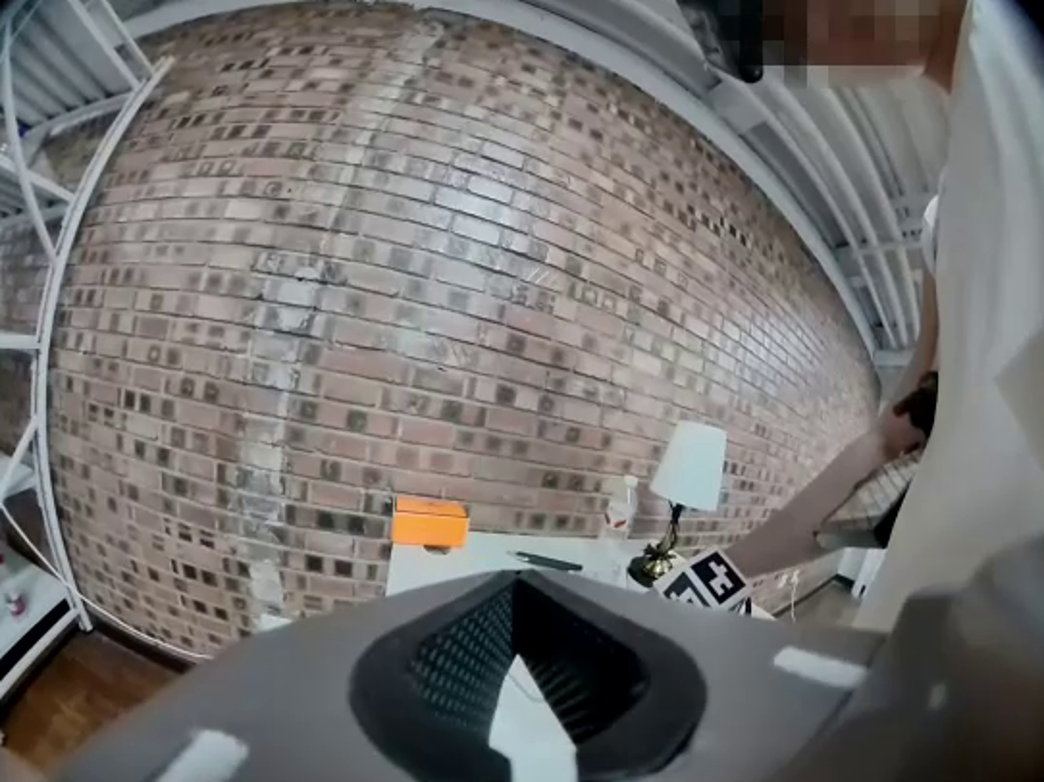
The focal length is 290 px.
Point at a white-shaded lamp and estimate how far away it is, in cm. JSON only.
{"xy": [692, 467], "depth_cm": 60.7}
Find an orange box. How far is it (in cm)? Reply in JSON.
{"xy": [430, 521], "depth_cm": 54.8}
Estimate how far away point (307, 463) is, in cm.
54.1
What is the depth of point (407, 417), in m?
0.591
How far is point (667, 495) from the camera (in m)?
0.625
